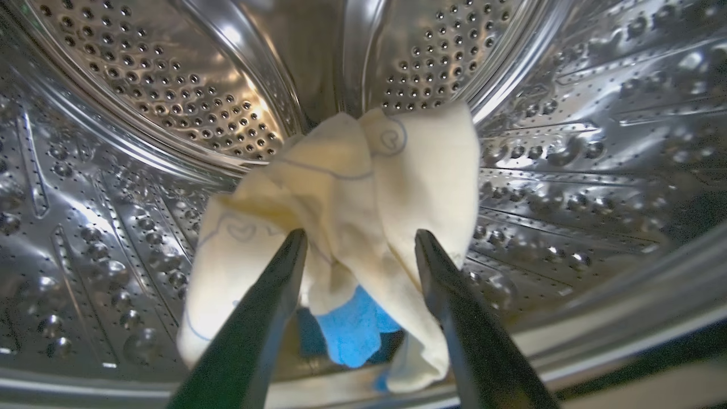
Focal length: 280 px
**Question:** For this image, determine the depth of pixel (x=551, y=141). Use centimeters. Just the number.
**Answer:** 22.6

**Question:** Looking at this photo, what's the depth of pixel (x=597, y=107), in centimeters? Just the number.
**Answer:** 20.4

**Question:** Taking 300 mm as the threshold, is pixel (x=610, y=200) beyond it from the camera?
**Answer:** No

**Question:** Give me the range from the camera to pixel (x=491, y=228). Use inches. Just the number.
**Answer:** 9.5

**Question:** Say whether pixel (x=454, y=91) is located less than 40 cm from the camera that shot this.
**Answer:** Yes

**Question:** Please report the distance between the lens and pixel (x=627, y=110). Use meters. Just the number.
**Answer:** 0.187

